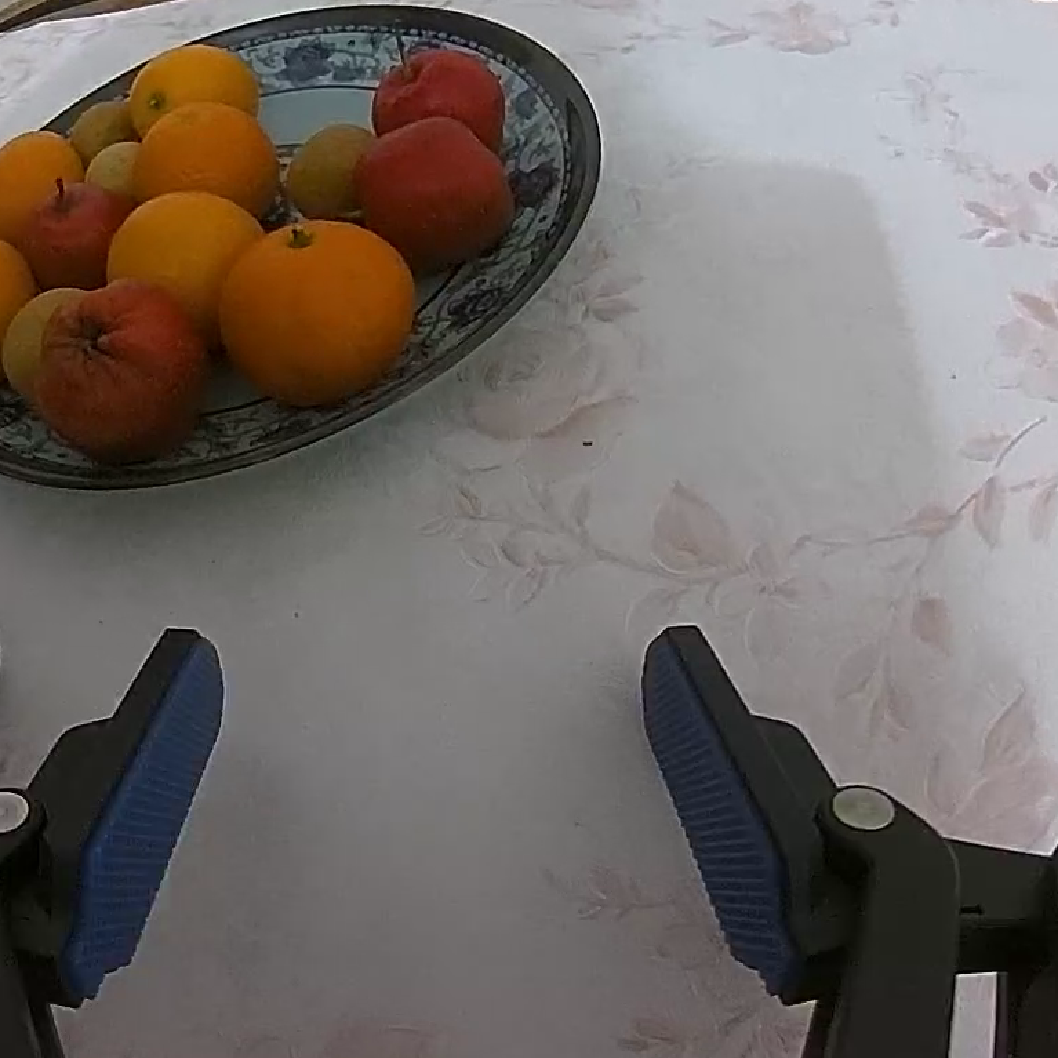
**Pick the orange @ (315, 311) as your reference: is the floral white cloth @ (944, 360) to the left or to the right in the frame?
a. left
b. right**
b. right

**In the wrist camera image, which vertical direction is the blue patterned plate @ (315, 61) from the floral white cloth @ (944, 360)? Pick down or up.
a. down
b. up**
b. up

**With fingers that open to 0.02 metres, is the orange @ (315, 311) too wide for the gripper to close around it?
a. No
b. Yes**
b. Yes

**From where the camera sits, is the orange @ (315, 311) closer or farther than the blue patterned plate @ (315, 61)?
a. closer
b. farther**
a. closer

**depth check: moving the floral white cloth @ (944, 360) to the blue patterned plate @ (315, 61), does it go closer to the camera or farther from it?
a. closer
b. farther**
b. farther

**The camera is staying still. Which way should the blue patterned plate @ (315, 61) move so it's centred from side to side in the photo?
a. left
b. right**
b. right

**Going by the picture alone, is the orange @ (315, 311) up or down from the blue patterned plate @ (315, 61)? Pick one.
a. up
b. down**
b. down

